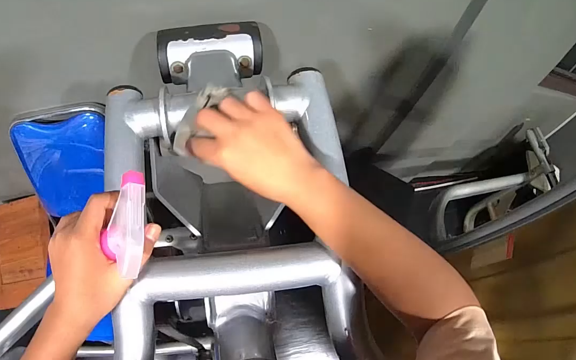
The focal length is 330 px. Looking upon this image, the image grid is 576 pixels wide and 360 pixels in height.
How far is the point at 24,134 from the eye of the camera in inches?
24.59

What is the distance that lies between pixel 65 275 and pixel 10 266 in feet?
3.652

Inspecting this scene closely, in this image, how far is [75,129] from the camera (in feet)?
2.173

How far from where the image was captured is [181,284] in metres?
0.324

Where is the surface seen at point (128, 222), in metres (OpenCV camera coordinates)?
(-0.123, 0.033, 0.232)

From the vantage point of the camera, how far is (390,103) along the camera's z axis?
3.083 feet

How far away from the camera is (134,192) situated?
0.244m

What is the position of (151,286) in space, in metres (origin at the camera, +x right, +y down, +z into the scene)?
(-0.142, 0.115, 0.314)

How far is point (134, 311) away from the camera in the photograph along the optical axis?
0.305m

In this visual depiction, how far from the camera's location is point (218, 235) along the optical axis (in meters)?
0.796

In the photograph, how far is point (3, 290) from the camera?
86.5 centimetres

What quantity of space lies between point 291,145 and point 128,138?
7.69 inches

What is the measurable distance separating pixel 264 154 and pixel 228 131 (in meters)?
0.043

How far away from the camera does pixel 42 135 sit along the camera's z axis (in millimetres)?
641

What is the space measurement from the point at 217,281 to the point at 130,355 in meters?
0.133

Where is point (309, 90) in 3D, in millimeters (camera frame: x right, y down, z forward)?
(30, -113, 409)

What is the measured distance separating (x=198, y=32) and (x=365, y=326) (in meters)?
0.495
